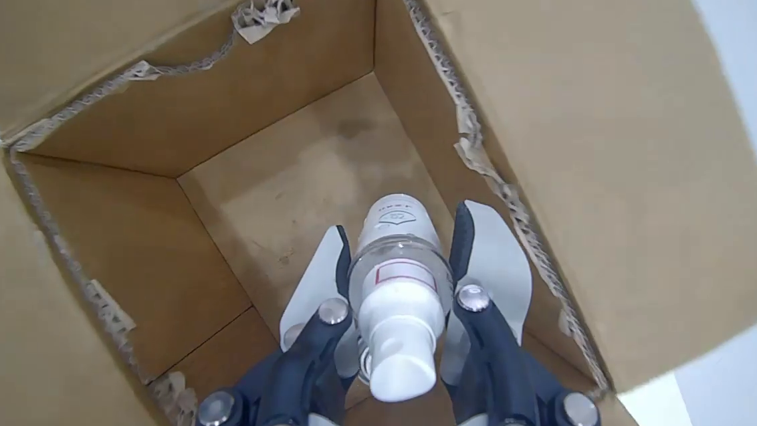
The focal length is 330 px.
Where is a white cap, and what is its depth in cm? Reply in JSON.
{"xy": [403, 345], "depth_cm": 7.6}
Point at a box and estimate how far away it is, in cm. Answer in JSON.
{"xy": [516, 51], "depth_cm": 17.2}
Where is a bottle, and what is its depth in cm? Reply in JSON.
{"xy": [400, 279], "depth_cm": 8.9}
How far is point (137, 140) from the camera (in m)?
0.216
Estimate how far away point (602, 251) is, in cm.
18.7
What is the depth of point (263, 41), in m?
0.196
